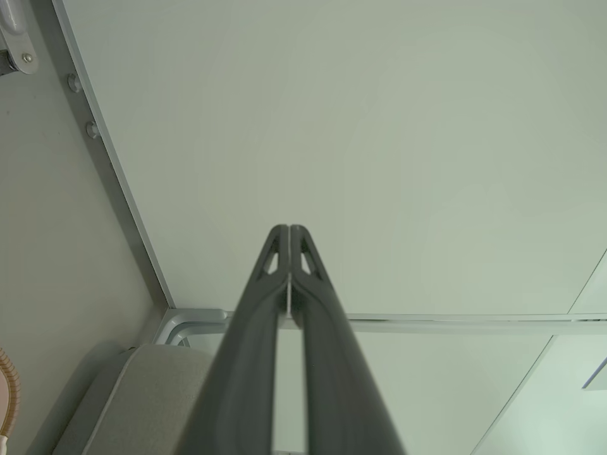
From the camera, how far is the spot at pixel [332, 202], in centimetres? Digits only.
68.7
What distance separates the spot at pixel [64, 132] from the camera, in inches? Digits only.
22.9
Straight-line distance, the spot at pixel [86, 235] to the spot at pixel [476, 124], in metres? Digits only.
0.819
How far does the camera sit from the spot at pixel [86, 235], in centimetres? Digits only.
64.6
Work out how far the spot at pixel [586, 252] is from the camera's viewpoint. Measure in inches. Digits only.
28.1
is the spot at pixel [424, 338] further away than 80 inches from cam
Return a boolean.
False
